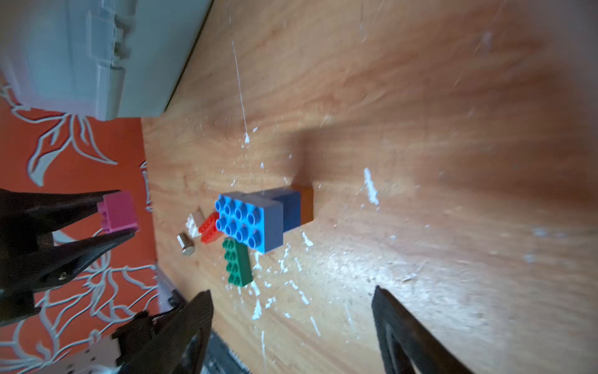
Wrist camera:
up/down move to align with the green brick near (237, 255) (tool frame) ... down: 0.128 meters
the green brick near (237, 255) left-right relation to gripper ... left
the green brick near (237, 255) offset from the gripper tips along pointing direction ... 0.157 meters
